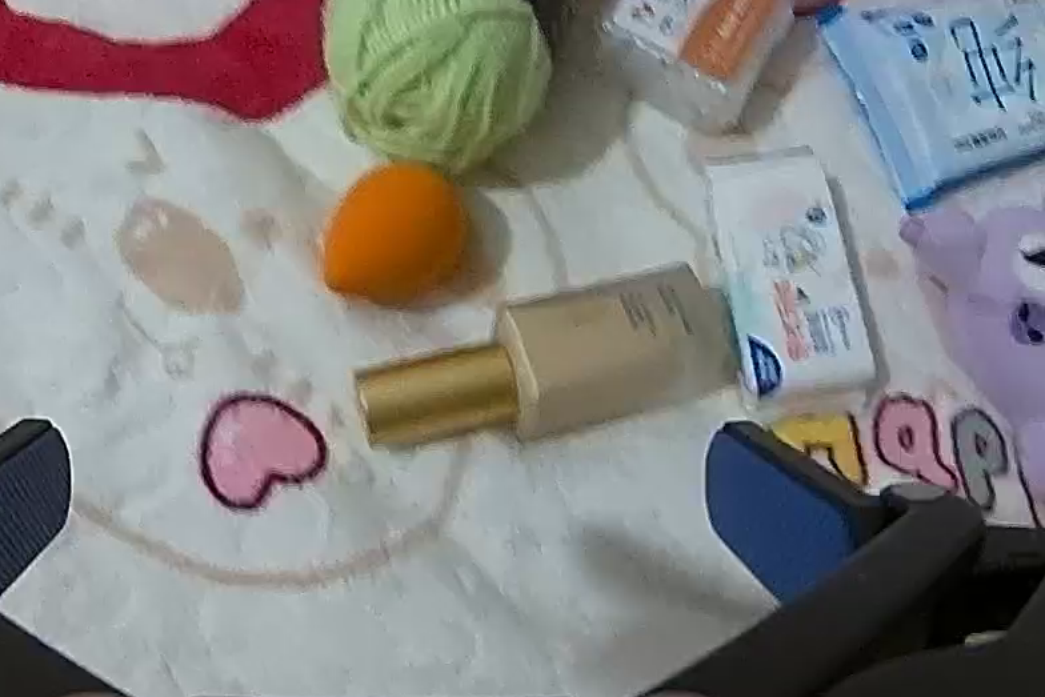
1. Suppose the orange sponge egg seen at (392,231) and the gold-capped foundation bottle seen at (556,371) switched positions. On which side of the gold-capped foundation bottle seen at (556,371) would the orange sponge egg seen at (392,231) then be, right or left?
Right
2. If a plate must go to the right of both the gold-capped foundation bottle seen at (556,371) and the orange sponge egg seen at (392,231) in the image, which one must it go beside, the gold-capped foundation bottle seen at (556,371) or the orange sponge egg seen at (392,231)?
The gold-capped foundation bottle
